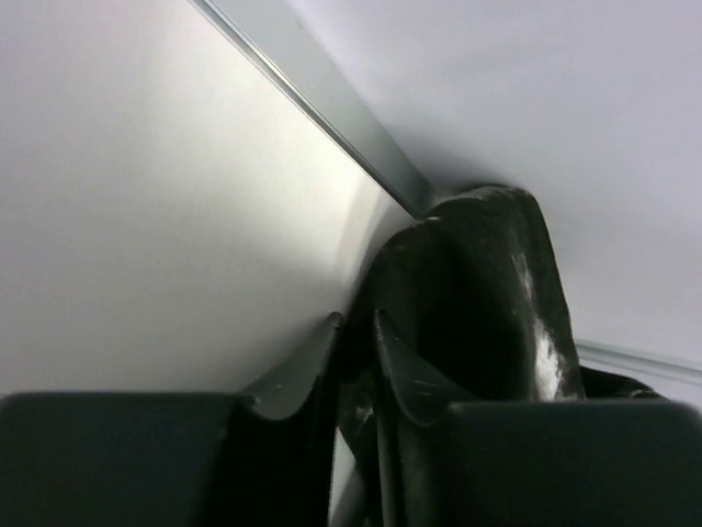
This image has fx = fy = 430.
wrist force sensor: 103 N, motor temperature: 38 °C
Q1. For this image, determine the depth of pixel (185, 26).
A1. 8.7 centimeters.

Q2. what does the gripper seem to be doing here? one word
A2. grasping

Q3. Camera-to-spot at (483, 307) range?
A3. 15.2 centimeters.

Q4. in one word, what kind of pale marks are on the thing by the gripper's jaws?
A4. smudges

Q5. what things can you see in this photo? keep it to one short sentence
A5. two dark gripper fingers, a black object with a rounded top, and pale panels with metallic edging.

Q6. What is the distance between the camera and pixel (508, 145)?
A6. 17.1 centimeters.

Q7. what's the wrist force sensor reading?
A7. it reads 103 N

